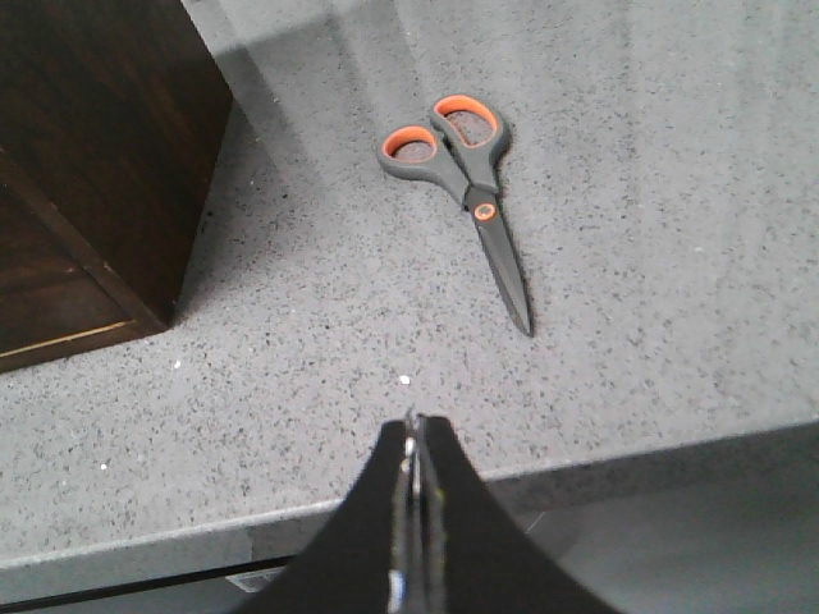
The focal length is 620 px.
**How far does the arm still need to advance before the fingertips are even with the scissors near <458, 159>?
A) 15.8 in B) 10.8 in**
B

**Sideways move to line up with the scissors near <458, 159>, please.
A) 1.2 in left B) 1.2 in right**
B

